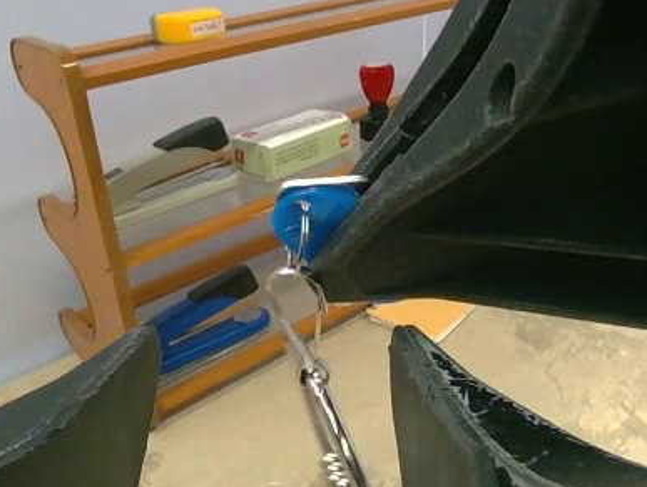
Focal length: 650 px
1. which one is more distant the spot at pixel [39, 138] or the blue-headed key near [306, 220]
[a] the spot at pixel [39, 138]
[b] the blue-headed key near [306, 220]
[a] the spot at pixel [39, 138]
